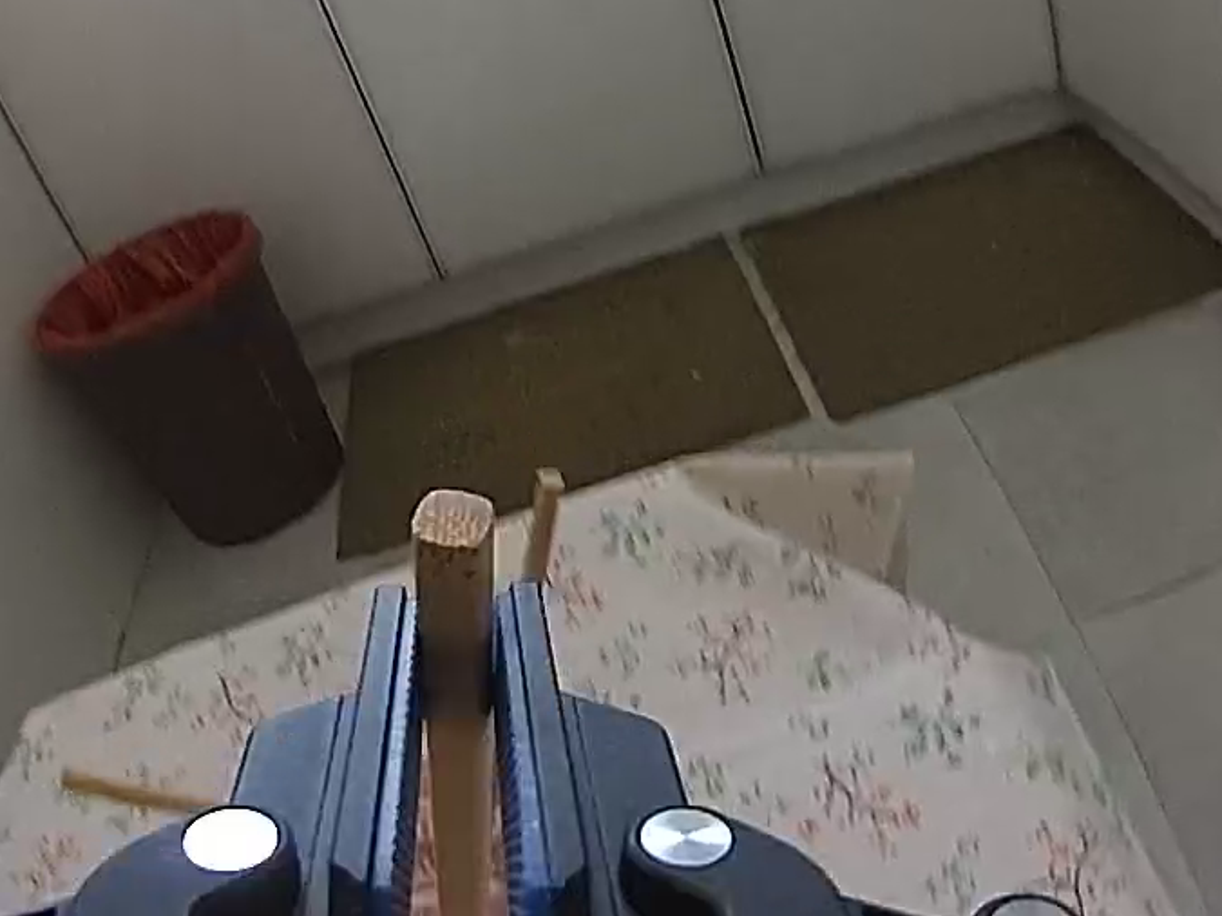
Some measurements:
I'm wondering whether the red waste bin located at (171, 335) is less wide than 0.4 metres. yes
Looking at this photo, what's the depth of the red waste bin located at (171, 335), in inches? The red waste bin located at (171, 335) sits about 41.1 inches away.
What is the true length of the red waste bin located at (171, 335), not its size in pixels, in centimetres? Probably 36.4 centimetres.
